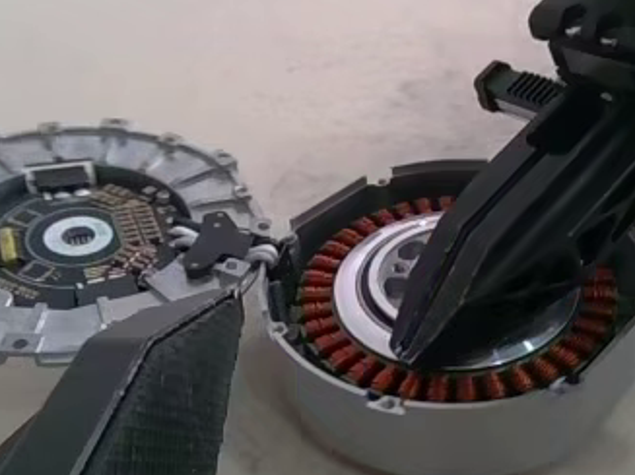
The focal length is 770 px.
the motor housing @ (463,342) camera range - 15.9 centimetres
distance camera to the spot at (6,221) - 18.6 centimetres
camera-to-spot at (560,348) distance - 15.8 centimetres
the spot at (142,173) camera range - 20.0 centimetres
